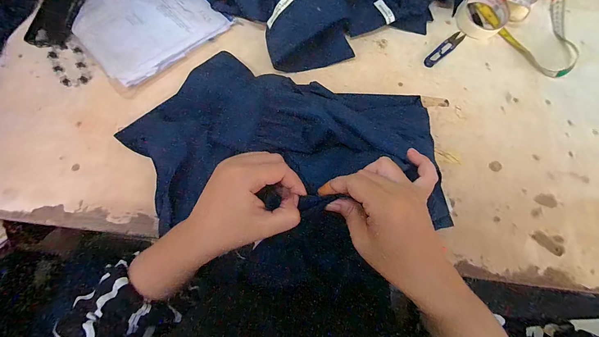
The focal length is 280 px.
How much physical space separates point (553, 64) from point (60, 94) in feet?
2.771

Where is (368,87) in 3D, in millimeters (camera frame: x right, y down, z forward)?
(121, -141, 482)

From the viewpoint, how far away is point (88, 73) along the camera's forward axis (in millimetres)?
484

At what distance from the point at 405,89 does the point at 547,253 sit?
12.61 inches

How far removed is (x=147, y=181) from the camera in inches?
16.78

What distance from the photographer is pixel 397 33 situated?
20.12 inches

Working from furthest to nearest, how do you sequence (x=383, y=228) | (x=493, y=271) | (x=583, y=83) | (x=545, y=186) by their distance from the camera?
1. (x=583, y=83)
2. (x=545, y=186)
3. (x=493, y=271)
4. (x=383, y=228)

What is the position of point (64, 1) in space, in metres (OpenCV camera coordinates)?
(-0.432, -0.308, 0.511)

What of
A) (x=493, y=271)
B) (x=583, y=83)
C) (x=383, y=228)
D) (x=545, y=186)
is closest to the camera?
(x=383, y=228)

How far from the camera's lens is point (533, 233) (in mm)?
398

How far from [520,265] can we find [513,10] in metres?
0.440

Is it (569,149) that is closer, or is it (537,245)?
(537,245)

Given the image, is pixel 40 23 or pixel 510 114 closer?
pixel 510 114

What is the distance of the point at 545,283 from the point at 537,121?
0.836 feet

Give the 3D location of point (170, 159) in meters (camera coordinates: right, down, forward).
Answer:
(-0.186, -0.013, 0.400)

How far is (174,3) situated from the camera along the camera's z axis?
51.7 cm

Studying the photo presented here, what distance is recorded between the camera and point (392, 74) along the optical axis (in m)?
0.488

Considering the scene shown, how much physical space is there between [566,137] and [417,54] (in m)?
0.276

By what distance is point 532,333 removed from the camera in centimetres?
71.1

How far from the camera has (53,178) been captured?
1.414 ft

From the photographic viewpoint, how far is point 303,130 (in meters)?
0.393

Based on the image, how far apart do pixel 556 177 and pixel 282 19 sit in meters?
0.501

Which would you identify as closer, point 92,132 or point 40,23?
point 92,132
